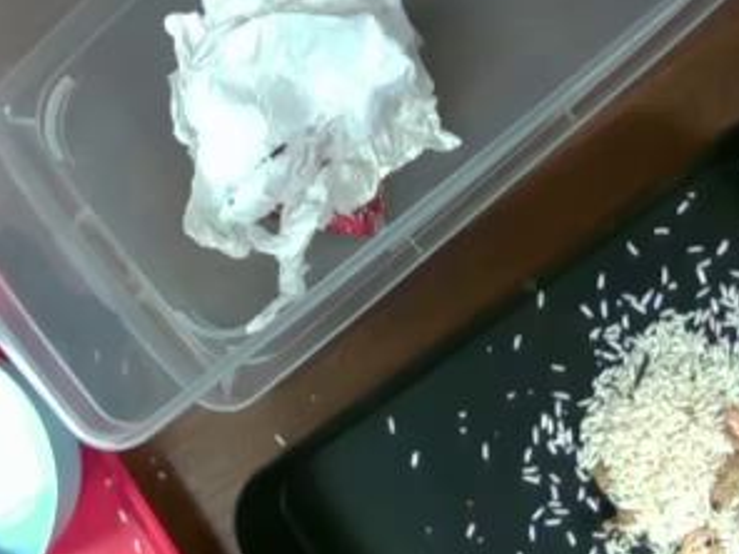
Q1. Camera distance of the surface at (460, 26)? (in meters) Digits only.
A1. 0.350

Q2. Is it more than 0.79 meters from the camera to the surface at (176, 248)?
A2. No.

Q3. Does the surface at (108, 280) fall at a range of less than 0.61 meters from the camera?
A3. Yes.

